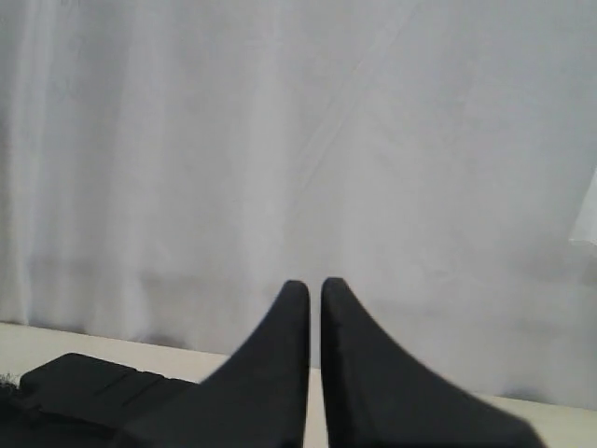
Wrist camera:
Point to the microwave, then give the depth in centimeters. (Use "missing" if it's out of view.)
missing
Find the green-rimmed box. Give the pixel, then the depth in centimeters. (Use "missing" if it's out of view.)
missing
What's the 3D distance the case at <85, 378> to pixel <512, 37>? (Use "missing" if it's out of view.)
Approx. 71 centimeters
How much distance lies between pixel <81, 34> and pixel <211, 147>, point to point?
Approx. 27 centimeters
